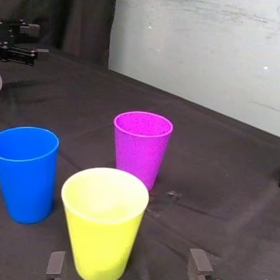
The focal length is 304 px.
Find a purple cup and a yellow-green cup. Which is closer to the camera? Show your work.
Purple cup: at (143, 148), depth ≈ 31.1 cm
Yellow-green cup: at (103, 225), depth ≈ 19.8 cm
Depths: 19.8 < 31.1
Closer: yellow-green cup
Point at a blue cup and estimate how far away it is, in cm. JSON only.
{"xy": [25, 173], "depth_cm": 26.0}
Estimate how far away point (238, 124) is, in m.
0.541
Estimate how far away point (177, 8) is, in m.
0.875
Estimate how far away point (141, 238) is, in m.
0.298
